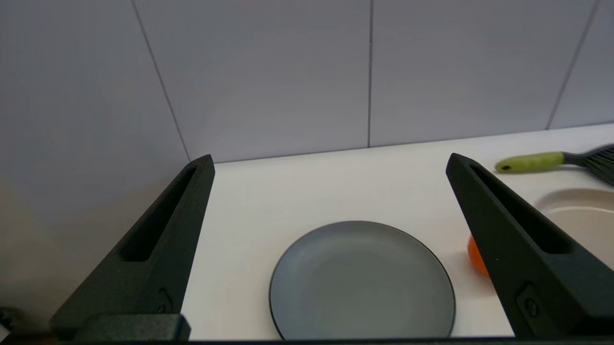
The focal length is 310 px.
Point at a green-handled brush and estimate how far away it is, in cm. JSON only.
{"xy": [596, 159], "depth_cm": 54.4}
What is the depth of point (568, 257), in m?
0.072
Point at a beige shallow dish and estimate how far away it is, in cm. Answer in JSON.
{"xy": [578, 209], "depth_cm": 47.5}
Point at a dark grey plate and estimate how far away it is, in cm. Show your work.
Position in the image: (361, 285)
Edges: (271, 281), (448, 278)
Apparent size = sqrt((448 - 271)^2 + (281 - 278)^2) = 177 px
Real size ≈ 22.3 cm
Distance = focal length * real size / apparent size = 310 * 22.3 / 177 = 39.1 cm
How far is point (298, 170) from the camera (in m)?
0.648
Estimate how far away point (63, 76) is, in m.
0.564
